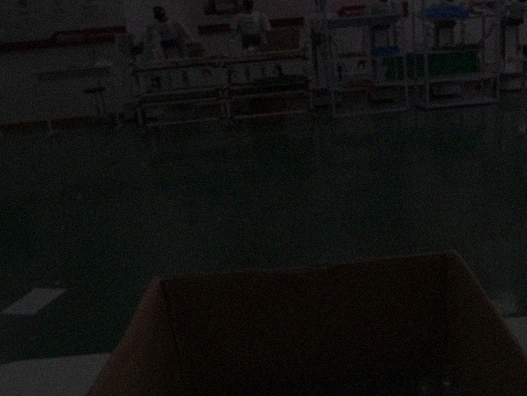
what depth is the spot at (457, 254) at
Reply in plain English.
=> Roughly 0.41 m from the viewpoint.
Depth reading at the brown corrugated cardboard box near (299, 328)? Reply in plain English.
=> It's about 0.45 m away.
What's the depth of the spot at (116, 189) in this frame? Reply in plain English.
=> Looks like 4.66 m.
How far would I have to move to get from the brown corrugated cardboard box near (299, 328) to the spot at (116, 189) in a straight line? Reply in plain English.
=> Close to 4.38 m.
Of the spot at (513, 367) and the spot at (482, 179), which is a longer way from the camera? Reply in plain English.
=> the spot at (482, 179)
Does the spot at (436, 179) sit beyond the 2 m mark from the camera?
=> yes
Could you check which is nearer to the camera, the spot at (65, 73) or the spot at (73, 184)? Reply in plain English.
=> Going with the spot at (73, 184).
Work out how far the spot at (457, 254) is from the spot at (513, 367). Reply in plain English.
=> 0.13 m or so.
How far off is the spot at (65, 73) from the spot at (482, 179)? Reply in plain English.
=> Straight line: 4.91 m.
